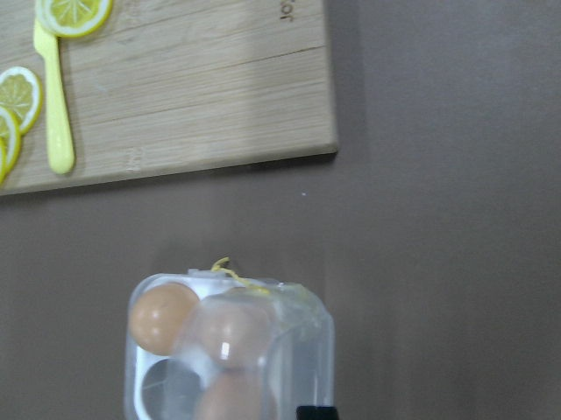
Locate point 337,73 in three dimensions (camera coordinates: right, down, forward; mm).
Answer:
(36, -89, 266)

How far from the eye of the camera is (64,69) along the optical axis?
12.61 inches

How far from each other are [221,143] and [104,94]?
10.8cm

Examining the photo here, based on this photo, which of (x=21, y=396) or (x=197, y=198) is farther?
(x=21, y=396)

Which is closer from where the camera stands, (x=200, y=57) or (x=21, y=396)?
(x=200, y=57)

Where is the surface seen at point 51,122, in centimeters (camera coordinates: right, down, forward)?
(-17.6, -6.6, 30.9)

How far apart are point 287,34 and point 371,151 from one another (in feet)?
0.308

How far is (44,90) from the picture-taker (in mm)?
325

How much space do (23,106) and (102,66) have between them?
0.258 feet

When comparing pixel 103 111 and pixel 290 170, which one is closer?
pixel 290 170

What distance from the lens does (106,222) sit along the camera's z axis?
0.314m

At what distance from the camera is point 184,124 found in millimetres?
281

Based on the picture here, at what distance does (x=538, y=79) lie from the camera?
0.229 m

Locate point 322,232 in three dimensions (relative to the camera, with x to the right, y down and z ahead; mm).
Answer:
(26, 15, 261)

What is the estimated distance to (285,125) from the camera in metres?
0.258

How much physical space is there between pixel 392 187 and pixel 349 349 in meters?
0.103

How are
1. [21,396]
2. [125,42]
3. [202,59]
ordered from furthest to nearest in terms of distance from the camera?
[21,396]
[125,42]
[202,59]

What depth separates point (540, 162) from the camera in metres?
0.225

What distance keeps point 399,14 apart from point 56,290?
323 millimetres

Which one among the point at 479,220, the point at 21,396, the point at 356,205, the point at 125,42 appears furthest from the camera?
the point at 21,396

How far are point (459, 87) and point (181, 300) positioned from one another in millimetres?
207

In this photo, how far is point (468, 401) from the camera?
0.226 m

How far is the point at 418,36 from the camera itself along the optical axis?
252 millimetres
